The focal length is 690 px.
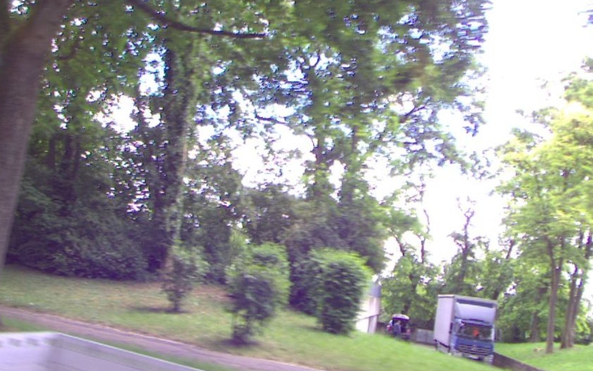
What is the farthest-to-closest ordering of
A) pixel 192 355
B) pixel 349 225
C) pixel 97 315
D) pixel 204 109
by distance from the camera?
pixel 204 109 → pixel 349 225 → pixel 97 315 → pixel 192 355

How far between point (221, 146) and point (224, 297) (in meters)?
6.25

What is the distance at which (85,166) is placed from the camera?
24795mm

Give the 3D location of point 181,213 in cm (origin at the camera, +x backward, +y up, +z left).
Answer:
(-2037, -80, 338)

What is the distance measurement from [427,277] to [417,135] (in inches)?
1270

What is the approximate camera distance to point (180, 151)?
20.3 meters

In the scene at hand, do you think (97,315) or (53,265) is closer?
(97,315)

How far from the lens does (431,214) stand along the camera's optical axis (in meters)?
62.1

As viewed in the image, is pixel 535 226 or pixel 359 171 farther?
pixel 535 226

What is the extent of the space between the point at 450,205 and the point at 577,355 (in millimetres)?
25702

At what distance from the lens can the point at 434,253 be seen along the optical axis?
61545 mm

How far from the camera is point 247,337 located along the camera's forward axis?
42.8 ft

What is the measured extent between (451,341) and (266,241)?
21.5 metres

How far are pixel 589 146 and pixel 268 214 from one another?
27.9 meters

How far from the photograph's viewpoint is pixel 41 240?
20.5 m

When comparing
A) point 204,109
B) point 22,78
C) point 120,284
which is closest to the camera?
point 22,78

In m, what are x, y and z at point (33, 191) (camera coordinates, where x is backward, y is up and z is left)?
(-20.31, -0.20, 7.75)

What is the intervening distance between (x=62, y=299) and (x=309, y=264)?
27.1 ft

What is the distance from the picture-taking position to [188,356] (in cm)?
1057

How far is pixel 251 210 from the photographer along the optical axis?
71.5 ft

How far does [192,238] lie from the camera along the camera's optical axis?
21.8 m

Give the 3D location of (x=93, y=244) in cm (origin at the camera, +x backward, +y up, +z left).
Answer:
(-2026, -169, 599)

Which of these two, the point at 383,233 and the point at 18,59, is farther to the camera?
the point at 383,233
